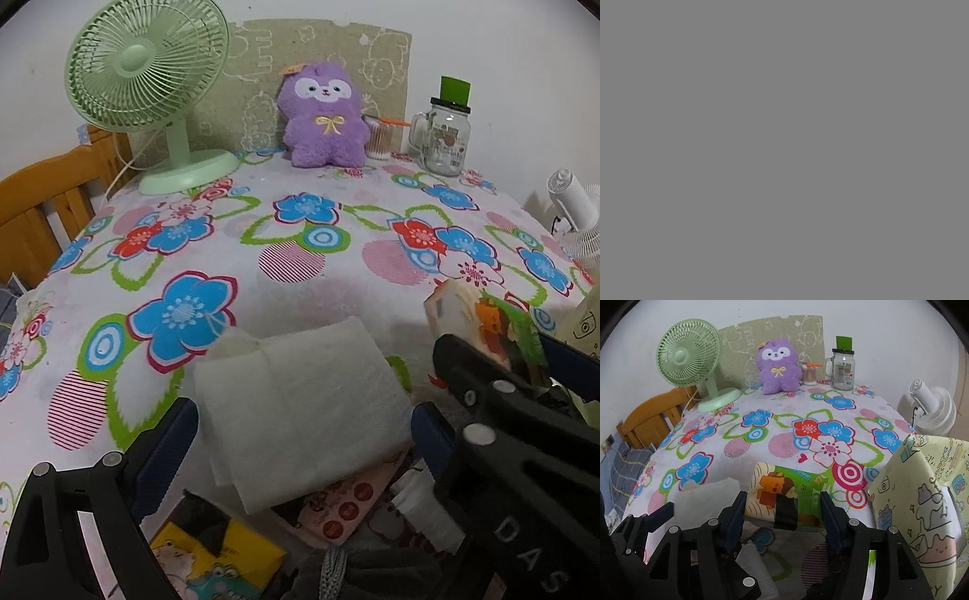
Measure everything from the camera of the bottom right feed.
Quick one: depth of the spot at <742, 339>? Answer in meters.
About 0.378 meters
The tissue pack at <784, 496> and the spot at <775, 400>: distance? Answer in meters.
About 0.331 meters
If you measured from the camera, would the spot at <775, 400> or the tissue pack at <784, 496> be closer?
The tissue pack at <784, 496>
